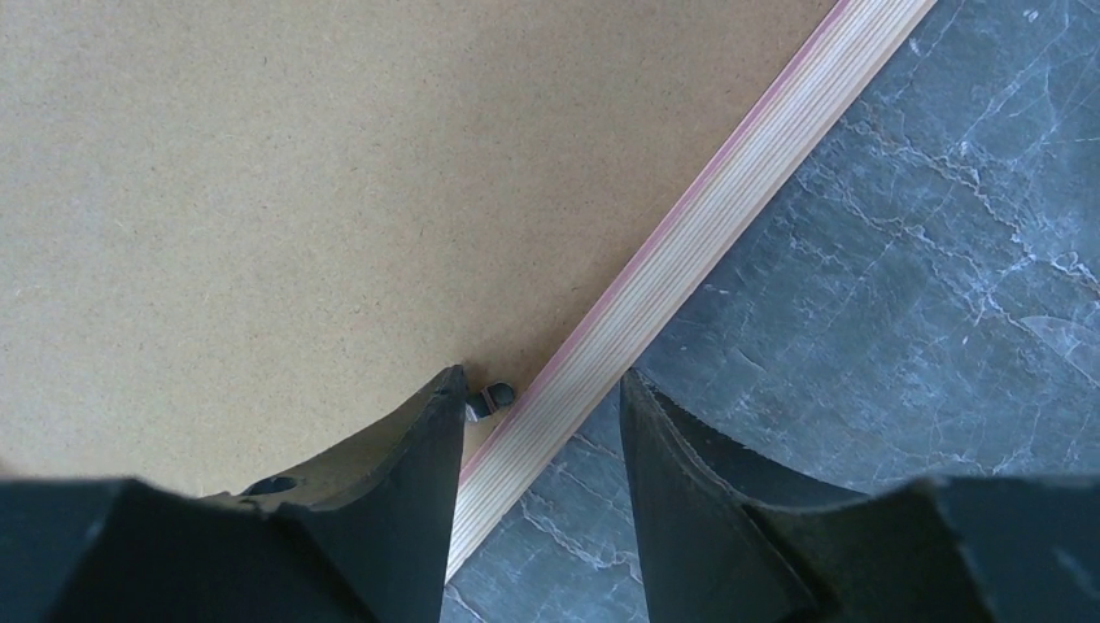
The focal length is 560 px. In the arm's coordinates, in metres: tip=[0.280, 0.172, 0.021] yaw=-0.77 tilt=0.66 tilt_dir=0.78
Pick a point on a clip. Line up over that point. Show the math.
Clip: pixel (493, 397)
Going straight down, the gripper lands at: (542, 369)
Error right in the picture: about -0.014 m
Error up in the picture: about -0.009 m
Picture right, in the arm's axes = (cos(yaw), sin(yaw)) = (cos(-0.77), sin(-0.77)) = (0.718, -0.696)
Picture up, in the arm's axes = (-sin(yaw), cos(yaw)) = (0.696, 0.718)
Move = error right * picture right + error up * picture up = -0.014 * (0.718, -0.696) + (-0.009) * (0.696, 0.718) = (-0.016, 0.003) m
New position = tip + move = (0.280, 0.172) + (-0.016, 0.003) = (0.264, 0.175) m
Distance to move = sqrt((-0.016)^2 + 0.003^2) = 0.016 m
Lined up before moving (within 0.02 m)? 0.016 < 0.02, so yes
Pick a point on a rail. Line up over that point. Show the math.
Rail: pixel (728, 207)
Going straight down, the gripper lands at: (542, 369)
Error right in the picture: about 0.049 m
Error up in the picture: about 0.045 m
Picture right, in the arm's axes = (cos(yaw), sin(yaw)) = (cos(-0.77), sin(-0.77)) = (0.718, -0.696)
Picture up, in the arm's axes = (-sin(yaw), cos(yaw)) = (0.696, 0.718)
Move = error right * picture right + error up * picture up = 0.049 * (0.718, -0.696) + 0.045 * (0.696, 0.718) = (0.067, -0.002) m
New position = tip + move = (0.280, 0.172) + (0.067, -0.002) = (0.347, 0.170) m
Distance to move = sqrt(0.067^2 + (-0.002)^2) = 0.067 m
Lined up before moving (within 0.02 m)? 0.067 >= 0.02, so no
